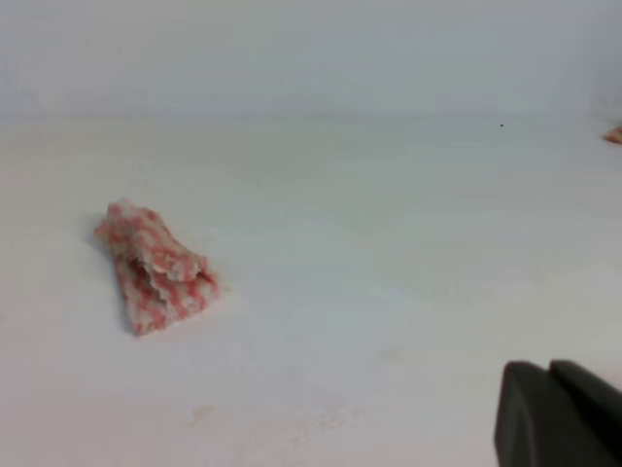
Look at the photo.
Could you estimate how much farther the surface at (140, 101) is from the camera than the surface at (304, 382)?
It's 25.5 cm deeper.
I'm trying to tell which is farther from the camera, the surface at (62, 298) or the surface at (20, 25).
The surface at (20, 25) is farther.
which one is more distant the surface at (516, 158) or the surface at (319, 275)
The surface at (516, 158) sits farther back.
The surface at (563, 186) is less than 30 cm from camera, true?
no
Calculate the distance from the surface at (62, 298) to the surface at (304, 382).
It's about 16.1 cm.
